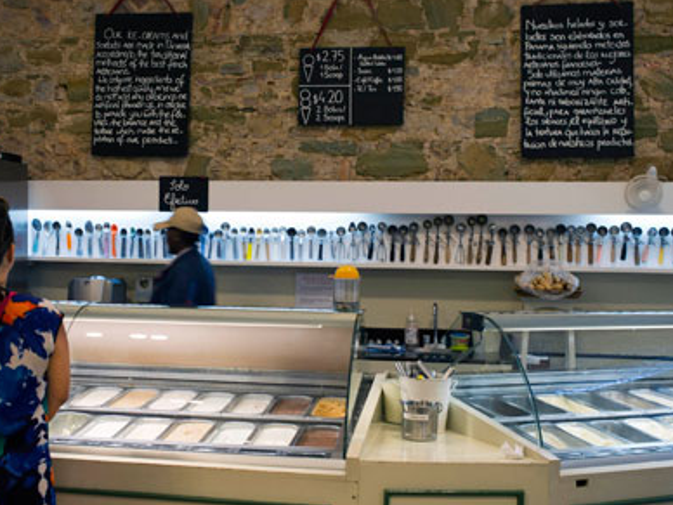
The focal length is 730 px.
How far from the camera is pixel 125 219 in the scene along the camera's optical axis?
18.2 feet

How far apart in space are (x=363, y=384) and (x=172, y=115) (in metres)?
3.21

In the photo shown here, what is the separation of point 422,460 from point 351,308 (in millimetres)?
829

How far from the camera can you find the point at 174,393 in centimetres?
281

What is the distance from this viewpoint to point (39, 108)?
18.8ft

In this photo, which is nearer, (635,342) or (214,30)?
(635,342)

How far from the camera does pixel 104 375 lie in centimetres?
283

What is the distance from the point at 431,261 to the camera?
537 centimetres

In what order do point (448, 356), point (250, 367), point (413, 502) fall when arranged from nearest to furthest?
point (413, 502) → point (250, 367) → point (448, 356)

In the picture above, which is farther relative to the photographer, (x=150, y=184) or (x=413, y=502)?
(x=150, y=184)

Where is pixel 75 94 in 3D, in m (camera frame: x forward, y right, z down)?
(5.71, -2.07, -1.25)

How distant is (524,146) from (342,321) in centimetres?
333

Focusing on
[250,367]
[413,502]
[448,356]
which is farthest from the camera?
[448,356]

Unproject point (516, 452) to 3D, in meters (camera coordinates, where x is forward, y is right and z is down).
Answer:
(2.37, 0.57, 0.64)

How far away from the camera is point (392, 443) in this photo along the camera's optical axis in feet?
8.33

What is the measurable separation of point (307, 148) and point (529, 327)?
3.26 m

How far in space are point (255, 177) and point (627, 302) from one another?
2889 millimetres

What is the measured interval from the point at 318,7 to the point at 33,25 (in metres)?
2.27

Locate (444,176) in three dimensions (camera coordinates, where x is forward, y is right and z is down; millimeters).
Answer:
(5620, 806, -569)

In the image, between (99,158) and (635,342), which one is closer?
(635,342)

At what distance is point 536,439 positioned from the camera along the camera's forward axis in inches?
98.3

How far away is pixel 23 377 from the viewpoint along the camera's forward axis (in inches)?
72.5

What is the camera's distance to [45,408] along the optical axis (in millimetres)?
1959
